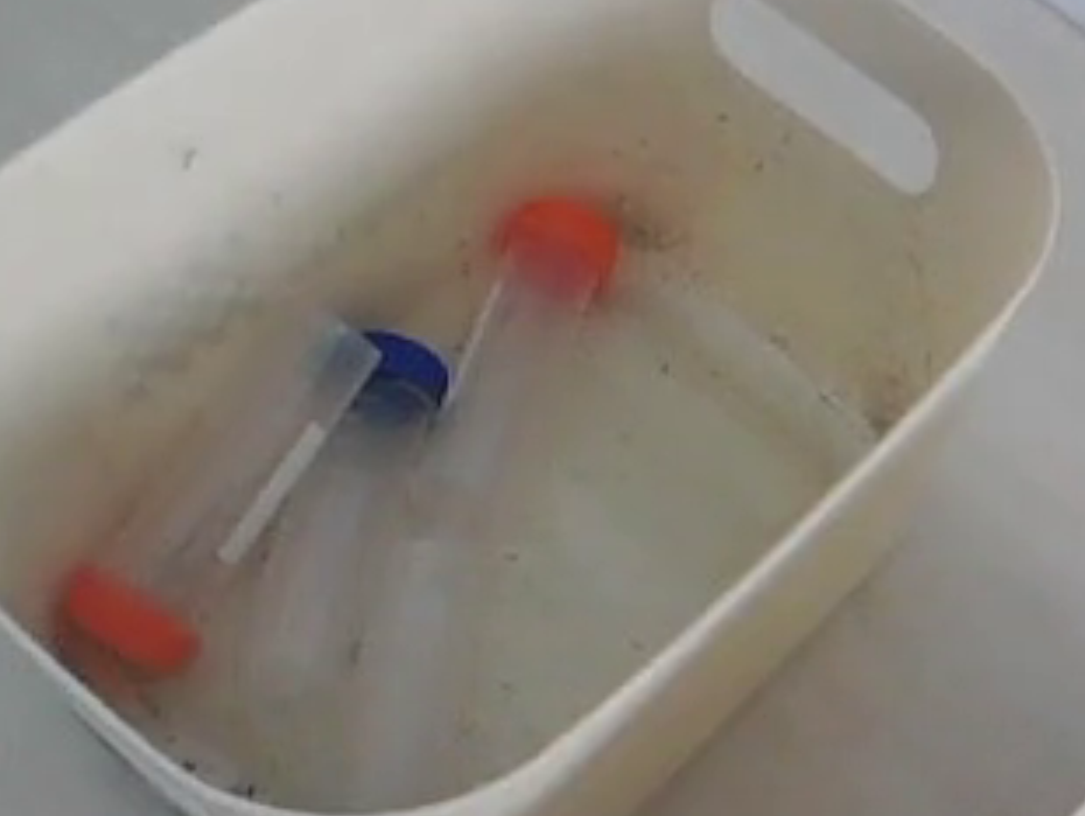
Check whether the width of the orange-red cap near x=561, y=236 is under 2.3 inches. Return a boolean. True
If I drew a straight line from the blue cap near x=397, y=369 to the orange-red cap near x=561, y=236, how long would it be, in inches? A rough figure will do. 3
